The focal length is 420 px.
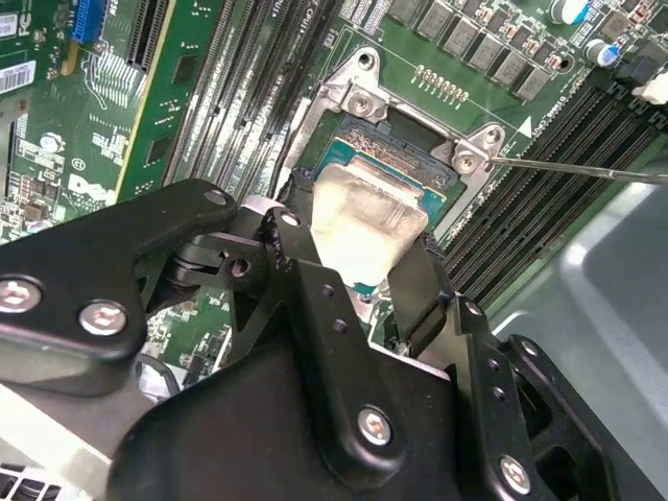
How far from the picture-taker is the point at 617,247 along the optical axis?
0.547 feet

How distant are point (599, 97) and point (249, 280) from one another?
13.9 centimetres

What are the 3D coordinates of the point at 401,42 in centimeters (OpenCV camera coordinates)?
(2.3, -7.0, 13.9)

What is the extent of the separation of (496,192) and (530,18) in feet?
0.208

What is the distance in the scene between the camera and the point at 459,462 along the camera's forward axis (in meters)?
0.071

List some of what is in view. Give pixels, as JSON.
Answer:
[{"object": "thin steel wire lever", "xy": [585, 170]}]

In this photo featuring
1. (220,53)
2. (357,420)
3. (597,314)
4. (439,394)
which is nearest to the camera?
(357,420)

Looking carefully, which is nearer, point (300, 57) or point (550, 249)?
point (300, 57)

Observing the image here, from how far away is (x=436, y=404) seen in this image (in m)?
0.083

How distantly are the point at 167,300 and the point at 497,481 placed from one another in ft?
0.245

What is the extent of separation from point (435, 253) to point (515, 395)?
6.4 centimetres

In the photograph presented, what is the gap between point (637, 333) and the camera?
14.5cm

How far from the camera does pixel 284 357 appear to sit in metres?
0.074

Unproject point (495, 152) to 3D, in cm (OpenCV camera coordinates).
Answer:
(6.3, -3.7, 15.9)

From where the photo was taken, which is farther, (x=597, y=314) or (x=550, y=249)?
(x=550, y=249)

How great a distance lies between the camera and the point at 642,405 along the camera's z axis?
13.3 centimetres

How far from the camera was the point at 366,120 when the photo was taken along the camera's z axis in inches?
6.01

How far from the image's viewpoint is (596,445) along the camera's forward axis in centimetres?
8.6
